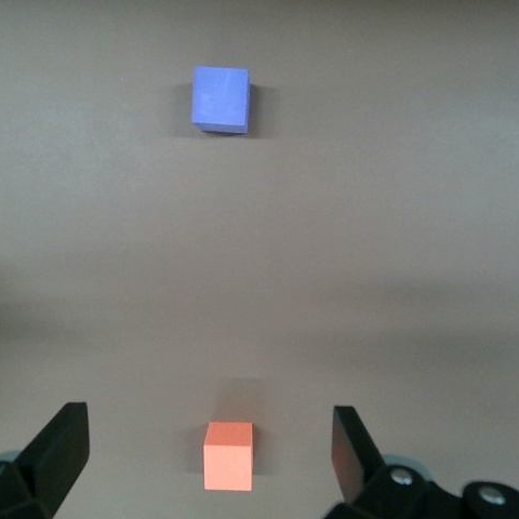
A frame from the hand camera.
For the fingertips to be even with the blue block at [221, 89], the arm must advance 32.1 centimetres.
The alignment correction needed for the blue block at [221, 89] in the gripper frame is 0.9 centimetres to the left and 21.3 centimetres up.
